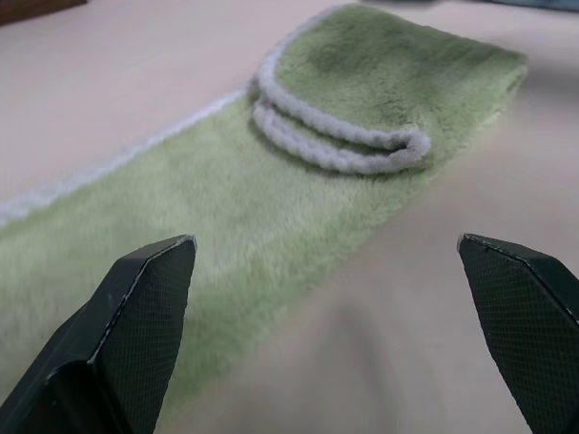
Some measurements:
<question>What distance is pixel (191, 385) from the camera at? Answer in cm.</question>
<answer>11.4 cm</answer>
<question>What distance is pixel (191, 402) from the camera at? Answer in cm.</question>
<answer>11.0 cm</answer>
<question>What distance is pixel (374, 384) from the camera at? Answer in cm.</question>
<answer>11.3 cm</answer>
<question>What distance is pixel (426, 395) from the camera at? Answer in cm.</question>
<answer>11.0 cm</answer>
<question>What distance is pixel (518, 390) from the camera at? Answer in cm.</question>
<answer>7.5 cm</answer>
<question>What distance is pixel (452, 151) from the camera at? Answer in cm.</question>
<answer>18.4 cm</answer>
